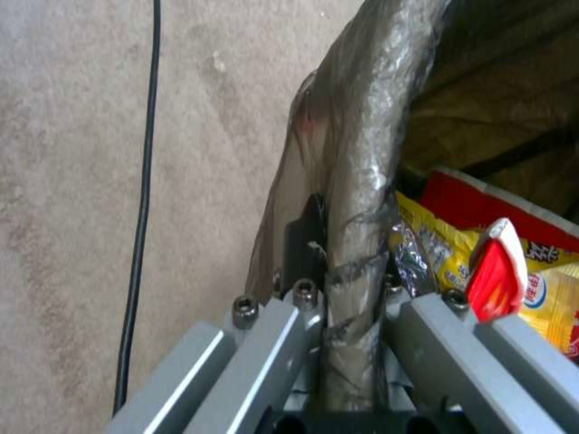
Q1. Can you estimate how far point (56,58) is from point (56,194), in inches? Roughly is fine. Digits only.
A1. 6

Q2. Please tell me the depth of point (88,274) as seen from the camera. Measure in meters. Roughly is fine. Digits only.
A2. 0.33

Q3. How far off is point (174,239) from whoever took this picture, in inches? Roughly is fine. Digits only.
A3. 14

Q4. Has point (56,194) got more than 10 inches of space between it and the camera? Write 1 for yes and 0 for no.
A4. 1

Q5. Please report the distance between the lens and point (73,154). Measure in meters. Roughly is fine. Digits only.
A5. 0.35

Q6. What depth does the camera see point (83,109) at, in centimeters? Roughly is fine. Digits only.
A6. 37

